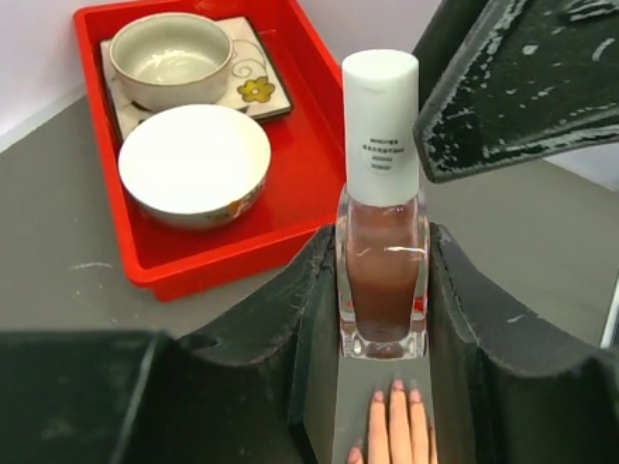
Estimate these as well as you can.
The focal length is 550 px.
Operator: Flicking between left and right images of a stereo camera here, which would appear to jump more: the nail-polish bottle at (381, 279) or the nails?
[A] the nails [B] the nail-polish bottle
Robot: [B]
Operator: Turn this picture upside down. Is the cup then on the left or right of the nails?
[A] right [B] left
Robot: [A]
Operator: If a radar at the camera scanned the scene, which of the nails or the nail-polish bottle at (381, 279) would give the shorter echo delay?
[A] the nail-polish bottle [B] the nails
Robot: [A]
Operator: If the nail-polish bottle at (381, 279) tows the cup behind it, which way is the pair heading in the image, right or left?
[A] left [B] right
Robot: [B]
